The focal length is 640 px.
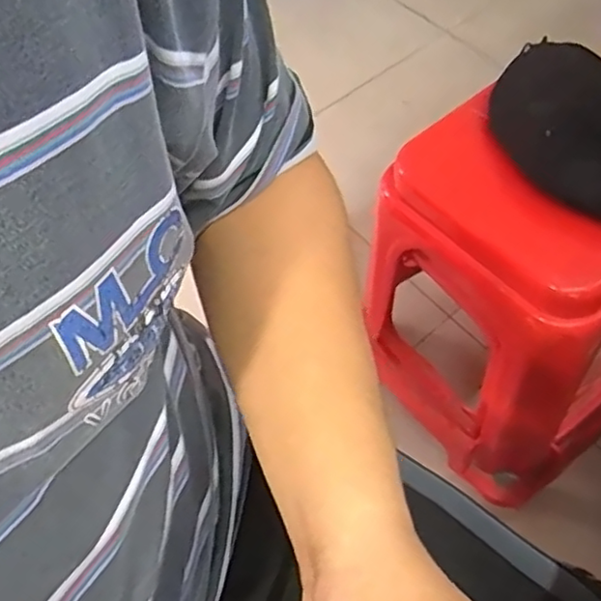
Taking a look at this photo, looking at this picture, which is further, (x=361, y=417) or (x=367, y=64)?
(x=367, y=64)

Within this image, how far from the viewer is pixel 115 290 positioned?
8.82 inches

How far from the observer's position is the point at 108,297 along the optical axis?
22.2cm

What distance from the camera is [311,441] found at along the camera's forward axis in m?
0.286

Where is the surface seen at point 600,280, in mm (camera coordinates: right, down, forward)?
(326, -22, 679)

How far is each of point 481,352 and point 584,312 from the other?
548 millimetres

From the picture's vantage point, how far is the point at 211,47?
247 mm

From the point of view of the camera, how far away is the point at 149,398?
0.322 metres

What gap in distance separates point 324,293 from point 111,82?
155 mm

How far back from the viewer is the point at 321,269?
330mm

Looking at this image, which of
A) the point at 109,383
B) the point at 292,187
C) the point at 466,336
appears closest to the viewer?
the point at 109,383

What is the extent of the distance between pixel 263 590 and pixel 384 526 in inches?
7.59

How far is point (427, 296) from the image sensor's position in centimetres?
126.5

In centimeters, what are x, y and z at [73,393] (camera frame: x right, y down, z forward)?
(-7.8, 3.2, 22.7)

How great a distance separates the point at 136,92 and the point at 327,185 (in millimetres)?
164

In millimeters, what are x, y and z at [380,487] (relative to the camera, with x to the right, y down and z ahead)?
(34, 78, 268)

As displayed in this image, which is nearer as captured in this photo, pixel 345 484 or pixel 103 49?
pixel 103 49

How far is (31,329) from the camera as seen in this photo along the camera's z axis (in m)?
0.201

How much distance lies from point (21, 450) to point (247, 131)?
173 mm

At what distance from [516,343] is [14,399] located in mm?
621

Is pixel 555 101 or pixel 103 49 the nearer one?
pixel 103 49

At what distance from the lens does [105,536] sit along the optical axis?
0.954 feet

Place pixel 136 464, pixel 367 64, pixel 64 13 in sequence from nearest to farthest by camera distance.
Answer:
pixel 64 13
pixel 136 464
pixel 367 64
